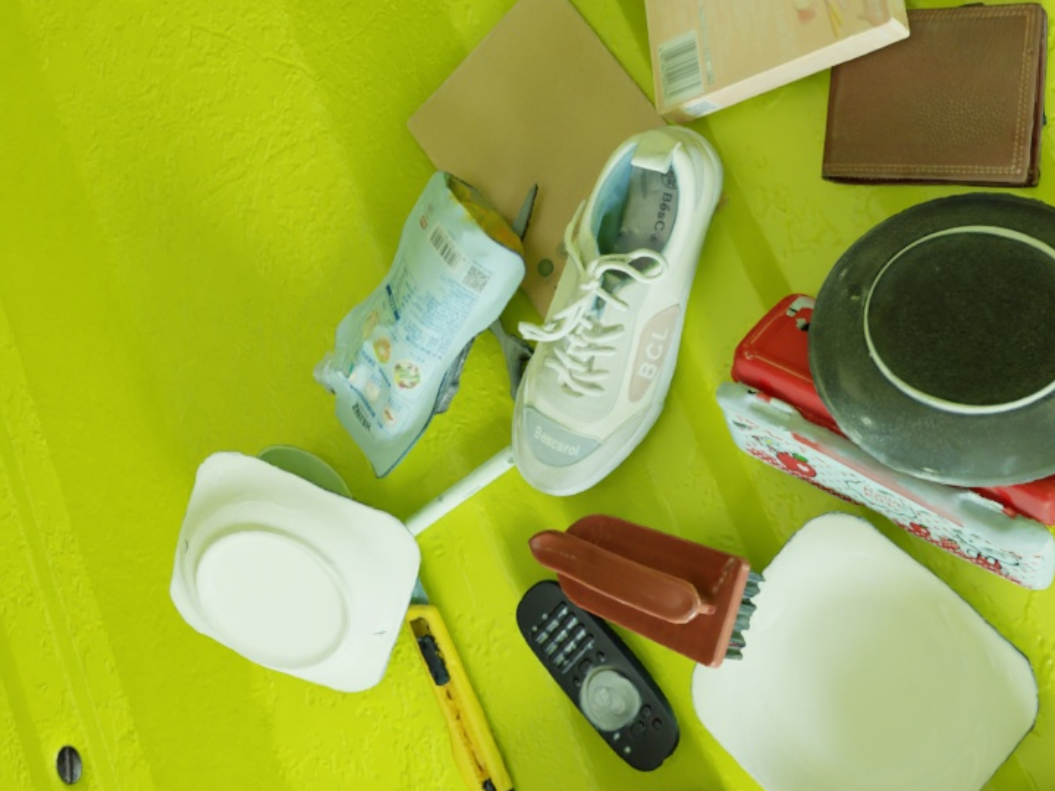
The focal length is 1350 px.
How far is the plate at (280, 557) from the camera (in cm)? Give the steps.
Edge pixels: (179, 530), (406, 614)
True size across the line of sight ~ 16.1 cm
Size in the image = sqrt((406 - 179)**2 + (614 - 530)**2) = 242 px
Distance = focal length * true size / size in the image = 1350 * 16.1 / 242 = 89.8 cm
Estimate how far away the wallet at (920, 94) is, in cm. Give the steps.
Edge pixels: (828, 94), (1044, 94)
True size across the line of sight ~ 12.2 cm
Size in the image = 1044 - 828 = 216 px
Distance = focal length * true size / size in the image = 1350 * 12.2 / 216 = 76.2 cm
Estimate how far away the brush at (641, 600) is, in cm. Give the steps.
Edge pixels: (529, 546), (740, 613)
True size across the line of sight ~ 13.0 cm
Size in the image = sqrt((740 - 529)**2 + (613 - 546)**2) = 221 px
Distance = focal length * true size / size in the image = 1350 * 13.0 / 221 = 79.4 cm
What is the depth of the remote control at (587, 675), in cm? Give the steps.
Edge pixels: (530, 586), (668, 758)
True size across the line of sight ~ 13.8 cm
Size in the image = sqrt((668 - 530)**2 + (758 - 586)**2) = 221 px
Distance = focal length * true size / size in the image = 1350 * 13.8 / 221 = 84.3 cm
